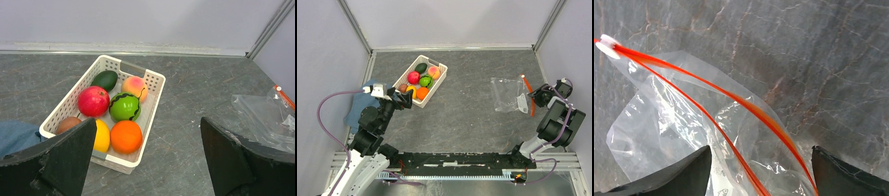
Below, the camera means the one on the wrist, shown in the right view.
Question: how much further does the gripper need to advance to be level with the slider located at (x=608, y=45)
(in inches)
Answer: 1.8

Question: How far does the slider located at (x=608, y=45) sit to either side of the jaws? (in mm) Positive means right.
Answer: -100

